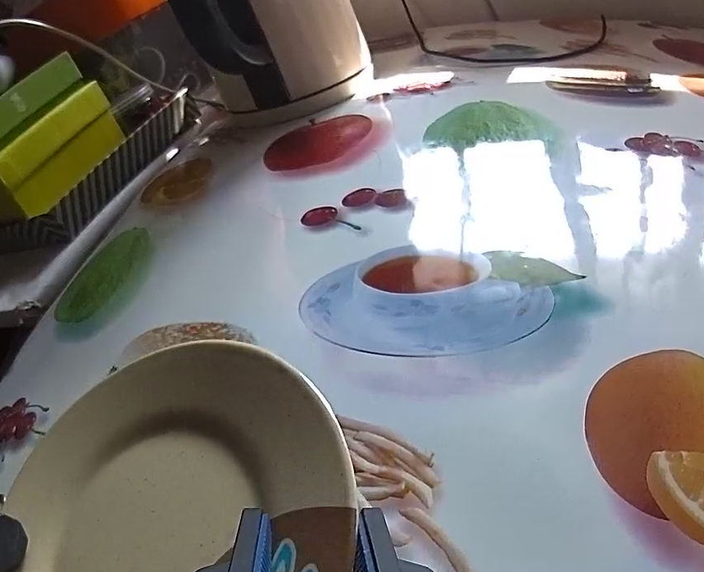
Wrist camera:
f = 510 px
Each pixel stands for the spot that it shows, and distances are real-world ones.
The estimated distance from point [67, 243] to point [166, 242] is 14.9 centimetres.
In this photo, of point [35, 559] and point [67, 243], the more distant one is point [67, 243].
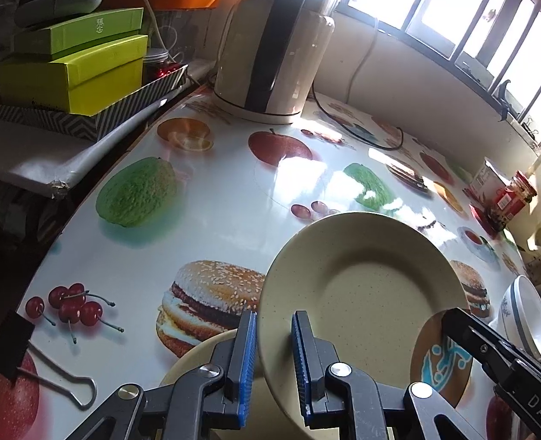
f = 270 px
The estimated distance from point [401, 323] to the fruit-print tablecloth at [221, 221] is 16.1 centimetres.
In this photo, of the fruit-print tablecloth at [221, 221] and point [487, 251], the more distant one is point [487, 251].
